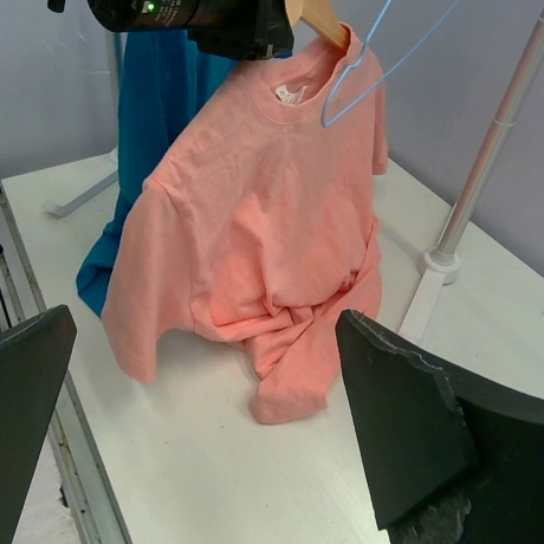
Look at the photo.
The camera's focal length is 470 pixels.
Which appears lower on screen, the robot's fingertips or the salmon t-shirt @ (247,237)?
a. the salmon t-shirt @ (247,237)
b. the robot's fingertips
b
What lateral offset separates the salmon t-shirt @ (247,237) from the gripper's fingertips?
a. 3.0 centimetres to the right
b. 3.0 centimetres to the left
a
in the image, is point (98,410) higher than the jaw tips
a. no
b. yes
a
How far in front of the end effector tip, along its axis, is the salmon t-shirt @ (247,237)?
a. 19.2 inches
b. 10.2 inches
b
